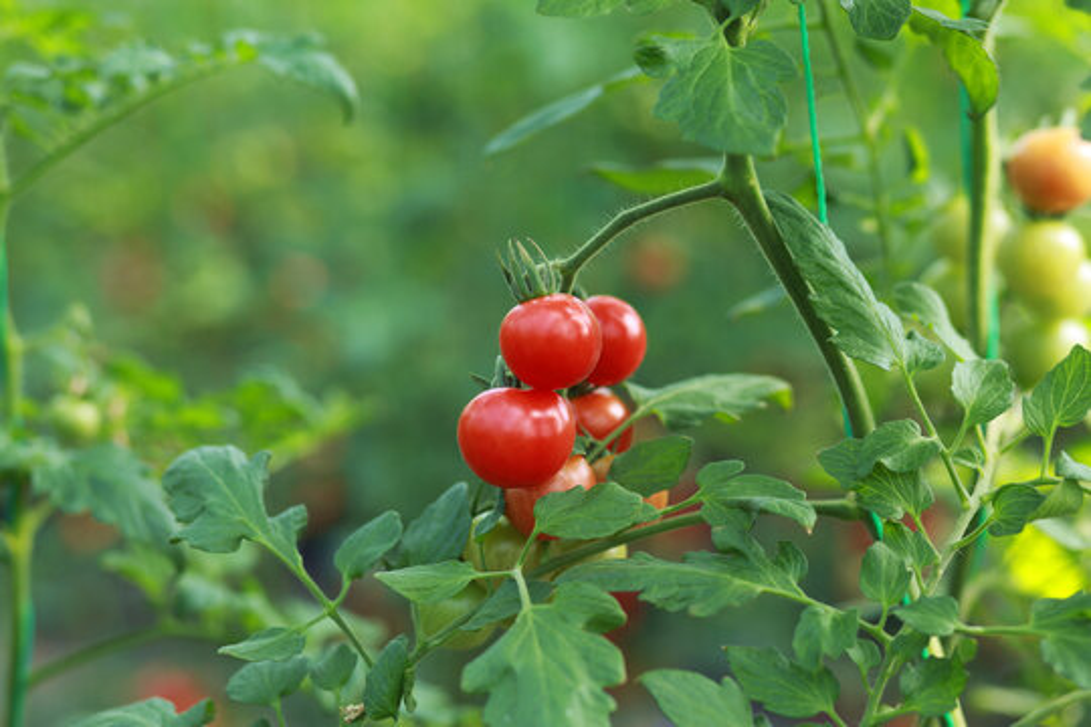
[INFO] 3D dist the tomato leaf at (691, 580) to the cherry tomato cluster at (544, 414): 6 cm
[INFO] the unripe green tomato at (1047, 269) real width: 3 cm
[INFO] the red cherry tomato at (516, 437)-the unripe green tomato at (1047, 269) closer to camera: the red cherry tomato
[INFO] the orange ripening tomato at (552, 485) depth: 45 cm
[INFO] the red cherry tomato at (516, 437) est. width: 3 cm
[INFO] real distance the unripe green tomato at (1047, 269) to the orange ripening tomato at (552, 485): 22 cm
